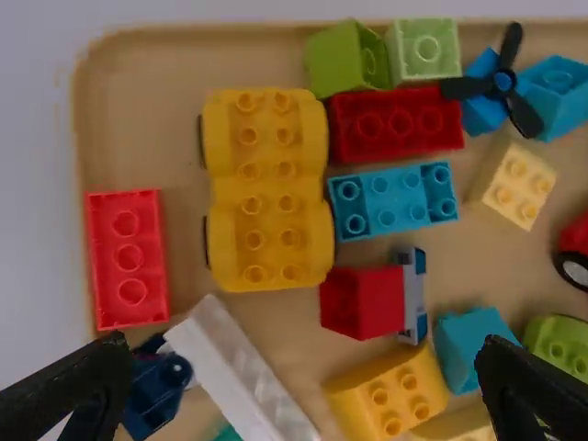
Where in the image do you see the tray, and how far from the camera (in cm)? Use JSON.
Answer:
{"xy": [137, 92], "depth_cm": 18.3}

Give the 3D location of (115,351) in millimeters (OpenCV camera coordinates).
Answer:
(-45, 31, 87)

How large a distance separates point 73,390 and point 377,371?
0.143m

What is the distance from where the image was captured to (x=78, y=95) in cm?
17.5

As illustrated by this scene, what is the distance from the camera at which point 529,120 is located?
0.622ft

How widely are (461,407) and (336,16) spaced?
0.231 metres

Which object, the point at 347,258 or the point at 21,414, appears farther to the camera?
the point at 347,258

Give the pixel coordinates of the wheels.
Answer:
[200,141]

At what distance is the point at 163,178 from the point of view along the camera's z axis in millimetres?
183

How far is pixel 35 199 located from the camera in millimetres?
175

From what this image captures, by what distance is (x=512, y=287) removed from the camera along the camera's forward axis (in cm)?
21.0

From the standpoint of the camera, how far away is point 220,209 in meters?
0.160

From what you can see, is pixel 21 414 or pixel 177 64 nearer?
pixel 21 414

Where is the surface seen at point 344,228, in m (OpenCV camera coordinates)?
(0.021, 0.002, 0.181)

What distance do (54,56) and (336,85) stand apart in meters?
0.142

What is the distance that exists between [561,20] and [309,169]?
18.3 cm

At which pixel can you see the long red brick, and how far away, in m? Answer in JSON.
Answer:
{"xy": [397, 124], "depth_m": 0.181}

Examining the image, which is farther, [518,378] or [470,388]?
[470,388]

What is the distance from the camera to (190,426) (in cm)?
18.0

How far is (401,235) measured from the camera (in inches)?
7.93
